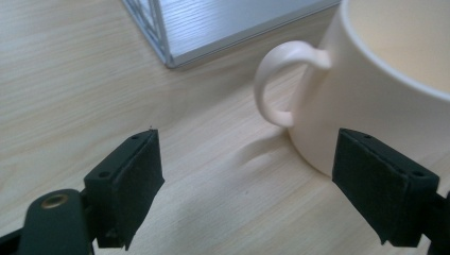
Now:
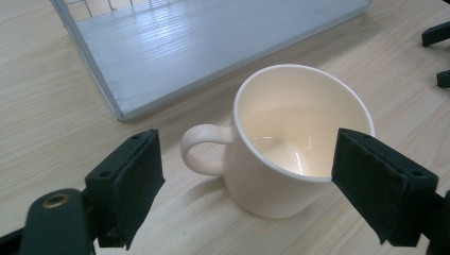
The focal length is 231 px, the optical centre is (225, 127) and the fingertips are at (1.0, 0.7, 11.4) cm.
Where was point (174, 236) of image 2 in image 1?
[235, 193]
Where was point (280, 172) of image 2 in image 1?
[417, 89]
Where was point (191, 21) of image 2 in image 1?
out of view
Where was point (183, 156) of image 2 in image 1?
[256, 95]
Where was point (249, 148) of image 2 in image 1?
[370, 59]
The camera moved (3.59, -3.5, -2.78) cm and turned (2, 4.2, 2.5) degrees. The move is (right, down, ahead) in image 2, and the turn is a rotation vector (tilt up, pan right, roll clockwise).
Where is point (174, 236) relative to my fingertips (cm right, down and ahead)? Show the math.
Same point in image 1: (235, 193)
Lens distortion: small
With the camera's turn undone = (235, 193) rotated by (-2, -4.2, -2.5) degrees = (221, 202)
Shift in x = 221 - 174 = 47 px
Pixels from centre = 221 - 225 = -4 px
Depth = (focal length * move right - pixels from centre * move ahead) / shift = (231 * 3.59 - (-4) * (-2.78)) / 47 = (829.29 - 11.12) / 47 = 818.17 / 47 = 17.4 cm
Right of the camera = (x - centre x) * depth / focal length = (174 - 225) * 17.4 / 231 = -3.8 cm
Down from the camera = (y - centre y) * depth / focal length = (236 - 127) * 17.4 / 231 = 8.2 cm
Offset = (right, down, depth) - fingertips = (-3.8, 8.2, 17.4) - (1.0, 0.7, 11.4) = (-4.8, 7.5, 6.0) cm
Is that point where the fingertips would close? no
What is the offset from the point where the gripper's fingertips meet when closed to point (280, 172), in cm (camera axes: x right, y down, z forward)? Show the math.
Same point in image 1: (417, 89)
Lens distortion: small
With the camera's turn undone = (417, 89) rotated by (-2, -4.2, -2.5) degrees = (388, 92)
Shift in x = 388 - 280 = 108 px
Pixels from centre = 388 - 225 = 163 px
Depth = (focal length * move right - pixels from centre * move ahead) / shift = (231 * 3.59 - 163 * (-2.78)) / 108 = (829.29 - (-453.14)) / 108 = 1282.43 / 108 = 11.9 cm
Right of the camera = (x - centre x) * depth / focal length = (280 - 225) * 11.9 / 231 = 2.8 cm
Down from the camera = (y - centre y) * depth / focal length = (172 - 127) * 11.9 / 231 = 2.3 cm
Offset = (right, down, depth) - fingertips = (2.8, 2.3, 11.9) - (1.0, 0.7, 11.4) = (1.8, 1.6, 0.5) cm
Is that point where the fingertips would close? maybe
